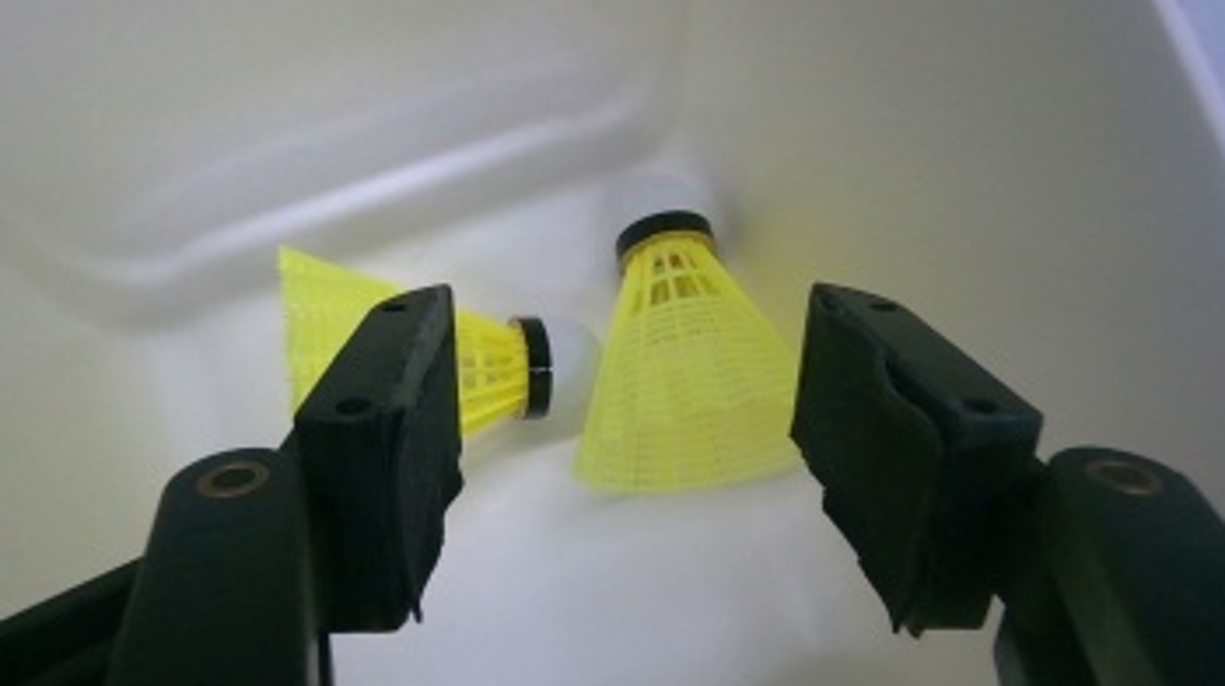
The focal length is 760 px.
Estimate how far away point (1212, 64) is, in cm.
23.9
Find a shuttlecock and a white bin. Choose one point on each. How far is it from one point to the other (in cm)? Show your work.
Shuttlecock: pixel (698, 369), depth ≈ 17.0 cm
White bin: pixel (120, 120), depth ≈ 18.6 cm
Difference in the image plane ≈ 15.3 cm
Depth difference = 18.6 − 17.0 = 1.6 cm
Total distance = √(difference in the image plane² + depth difference²) = √(15.3² + 1.6²) = 15.4 cm
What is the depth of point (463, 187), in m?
0.219
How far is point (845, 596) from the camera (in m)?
0.213
